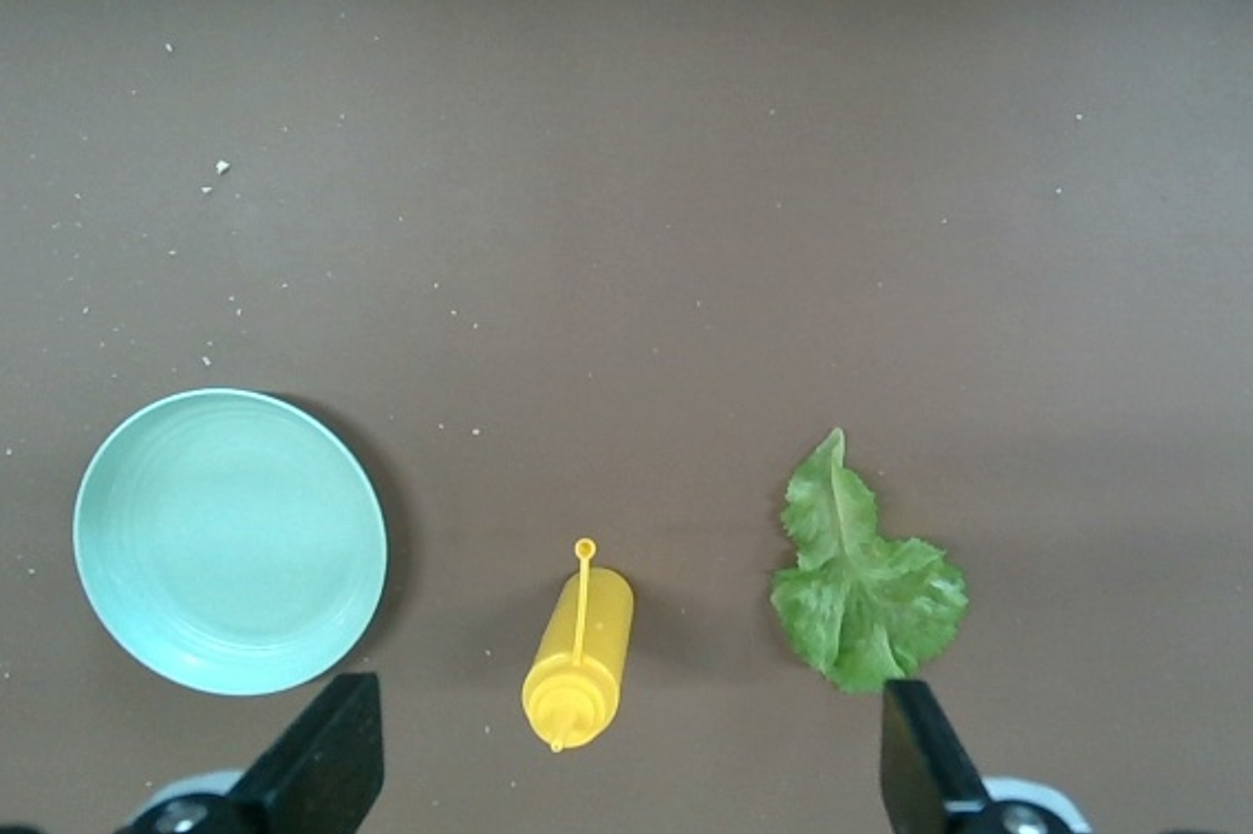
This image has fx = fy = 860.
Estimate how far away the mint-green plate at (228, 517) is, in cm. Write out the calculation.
Real span ≈ 19.5 cm
Edge pixels: (76, 541), (384, 541)
Apparent span = 384 − 76 = 308 px
Depth = focal length × real span / apparent span = 860 × 19.5 / 308 = 54.4 cm
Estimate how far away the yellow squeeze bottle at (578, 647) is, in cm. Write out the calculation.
Real span ≈ 4.4 cm
Edge pixels: (544, 634), (623, 664)
Apparent span = √((623 − 544)² + (664 − 634)²) = 85 px
Depth = focal length × real span / apparent span = 860 × 4.4 / 85 = 44.5 cm
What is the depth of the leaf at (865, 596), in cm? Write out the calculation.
Real span ≈ 13.6 cm
Edge pixels: (788, 505), (921, 662)
Apparent span = √((921 − 788)² + (662 − 505)²) = 206 px
Depth = focal length × real span / apparent span = 860 × 13.6 / 206 = 56.8 cm
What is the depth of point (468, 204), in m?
0.53
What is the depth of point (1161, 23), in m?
0.52
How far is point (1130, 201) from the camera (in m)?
0.53
